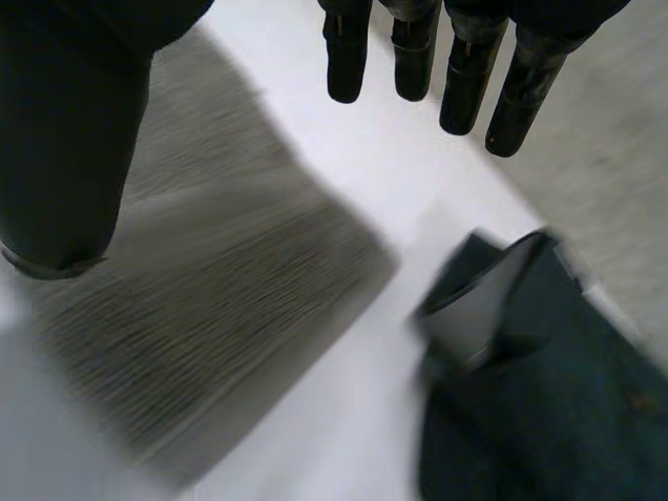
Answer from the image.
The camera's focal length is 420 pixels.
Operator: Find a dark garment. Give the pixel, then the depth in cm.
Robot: (544, 399), 18 cm
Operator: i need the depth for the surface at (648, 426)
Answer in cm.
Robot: 26 cm or so.
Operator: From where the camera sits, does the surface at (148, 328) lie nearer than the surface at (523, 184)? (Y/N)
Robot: Y
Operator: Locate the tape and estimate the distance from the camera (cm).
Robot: I'd need a view that shows the tape, and this one doesn't.
